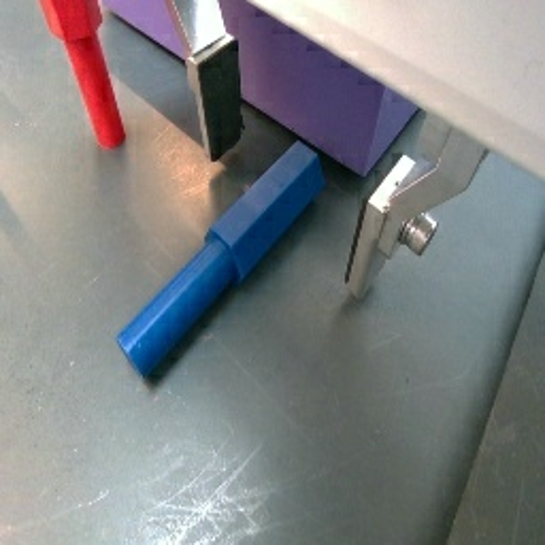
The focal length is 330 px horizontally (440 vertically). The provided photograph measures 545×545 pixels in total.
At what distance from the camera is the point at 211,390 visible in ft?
0.39

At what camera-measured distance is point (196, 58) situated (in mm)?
148

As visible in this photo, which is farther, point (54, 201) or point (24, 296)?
point (54, 201)

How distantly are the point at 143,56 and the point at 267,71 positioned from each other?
0.10m

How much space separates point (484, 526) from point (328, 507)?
0.04m

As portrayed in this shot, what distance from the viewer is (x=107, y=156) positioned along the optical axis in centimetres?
17.7

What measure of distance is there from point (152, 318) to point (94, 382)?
0.099 ft

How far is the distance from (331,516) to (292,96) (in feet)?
0.46

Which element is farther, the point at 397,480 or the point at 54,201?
the point at 54,201

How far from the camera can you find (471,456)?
0.361 ft

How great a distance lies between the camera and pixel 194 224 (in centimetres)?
15.5

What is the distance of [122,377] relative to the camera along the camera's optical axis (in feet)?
0.40

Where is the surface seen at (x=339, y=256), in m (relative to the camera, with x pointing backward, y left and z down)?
(-0.148, -0.032, -0.005)

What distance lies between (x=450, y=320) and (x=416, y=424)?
39 mm

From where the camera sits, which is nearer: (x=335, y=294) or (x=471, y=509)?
(x=471, y=509)

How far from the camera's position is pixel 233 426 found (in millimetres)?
113

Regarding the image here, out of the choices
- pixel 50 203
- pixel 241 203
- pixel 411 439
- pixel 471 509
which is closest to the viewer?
pixel 471 509

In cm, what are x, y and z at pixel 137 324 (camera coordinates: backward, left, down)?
(-11.2, 4.4, 1.3)

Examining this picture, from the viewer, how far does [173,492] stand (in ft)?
0.34

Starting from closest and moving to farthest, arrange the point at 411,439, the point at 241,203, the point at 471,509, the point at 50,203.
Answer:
the point at 471,509 → the point at 411,439 → the point at 241,203 → the point at 50,203

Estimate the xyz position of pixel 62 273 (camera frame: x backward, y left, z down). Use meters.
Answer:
(-0.141, 0.087, 0.000)

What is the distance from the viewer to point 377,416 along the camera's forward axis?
11.6 centimetres

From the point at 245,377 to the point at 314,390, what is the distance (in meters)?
0.03
